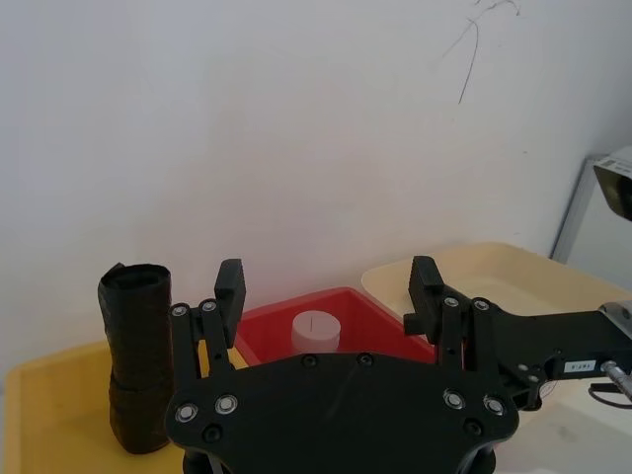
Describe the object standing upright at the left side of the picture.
It is a dark, hollow cylinder that looks wrapped in black material.
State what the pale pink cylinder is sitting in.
A red bin
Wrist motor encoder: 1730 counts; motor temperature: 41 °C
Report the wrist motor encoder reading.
The wrist motor encoder reads 1730 counts.
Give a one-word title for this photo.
Containers
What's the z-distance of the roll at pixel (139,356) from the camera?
Around 298 mm.
